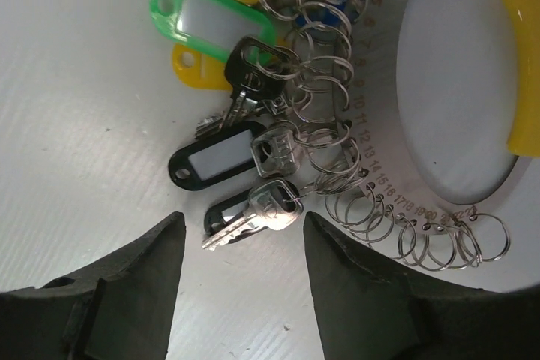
Name the horizontal side of the green tag, as seen in the picture, where the gripper is.

Right

When the silver key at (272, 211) is moved to the green tag, is the motion up or down in the image?

Up

Spatially speaking, is the silver key on the right-hand side of the gripper? Write 1 for yes and 0 for no.

1

